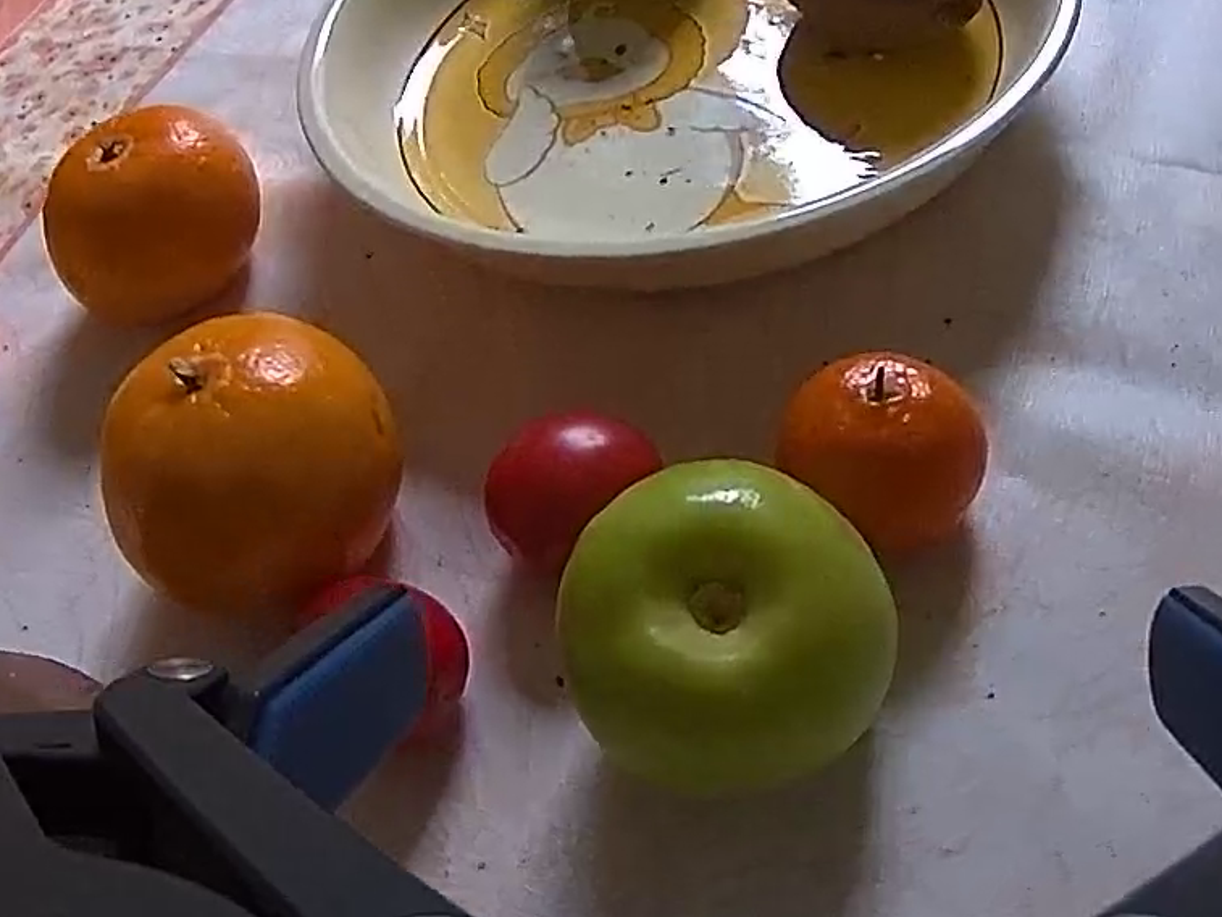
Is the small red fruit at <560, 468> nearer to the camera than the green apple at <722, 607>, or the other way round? green apple
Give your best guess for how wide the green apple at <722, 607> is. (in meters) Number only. 0.049
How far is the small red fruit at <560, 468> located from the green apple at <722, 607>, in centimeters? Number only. 5.4
